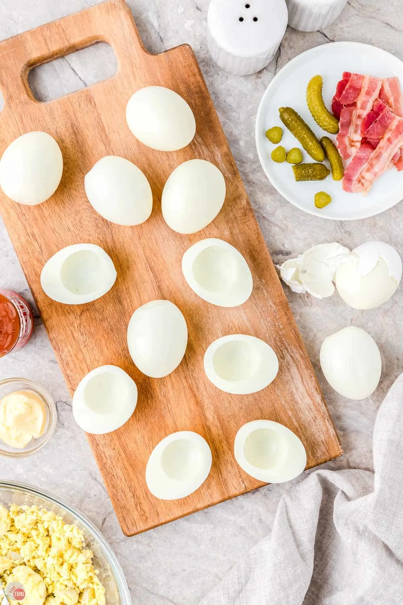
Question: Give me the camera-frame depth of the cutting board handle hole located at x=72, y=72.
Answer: 0.518 m

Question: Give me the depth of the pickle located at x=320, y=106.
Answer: 0.499 m

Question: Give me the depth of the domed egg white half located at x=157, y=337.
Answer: 0.476 m

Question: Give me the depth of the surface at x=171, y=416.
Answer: 0.513 m

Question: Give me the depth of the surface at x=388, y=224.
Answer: 0.528 m

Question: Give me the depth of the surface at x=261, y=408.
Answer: 0.513 m

